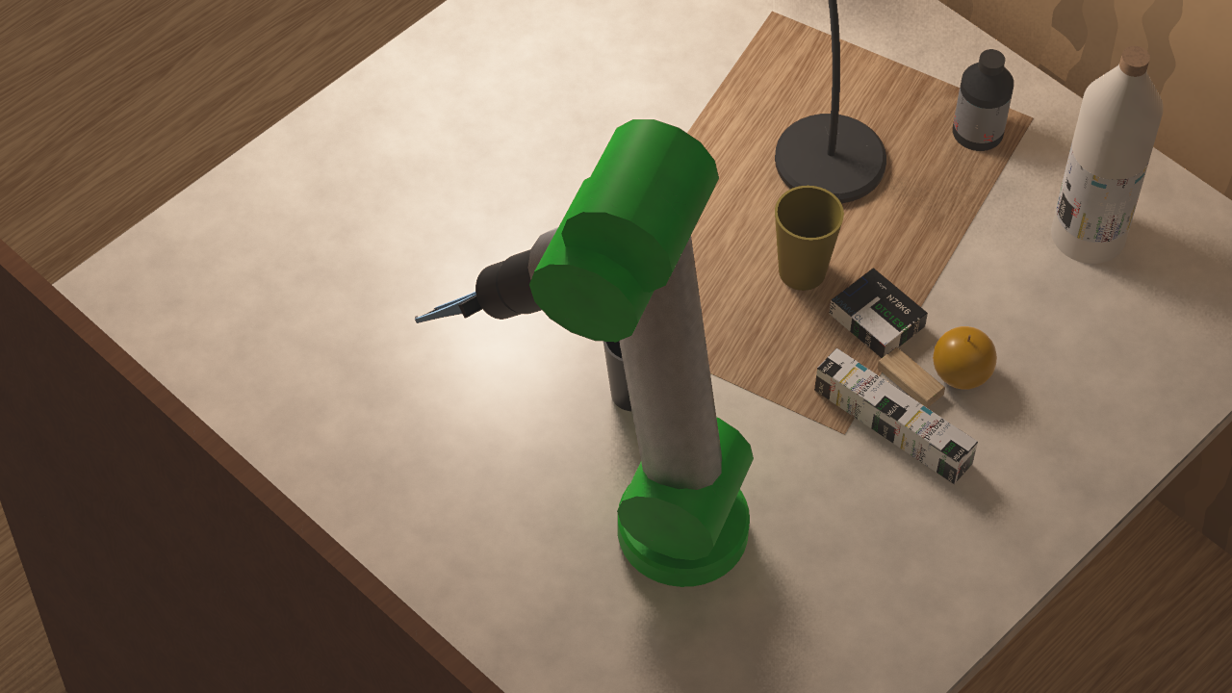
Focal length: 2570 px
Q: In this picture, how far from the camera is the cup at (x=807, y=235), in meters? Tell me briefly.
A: Looks like 2.96 meters.
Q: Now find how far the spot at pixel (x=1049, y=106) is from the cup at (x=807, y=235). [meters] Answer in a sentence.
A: My estimate is 0.38 meters.
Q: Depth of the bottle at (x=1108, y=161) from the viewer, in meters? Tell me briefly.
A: Estimated at 2.84 meters.
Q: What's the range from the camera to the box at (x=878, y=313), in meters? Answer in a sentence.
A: That's 2.91 meters.
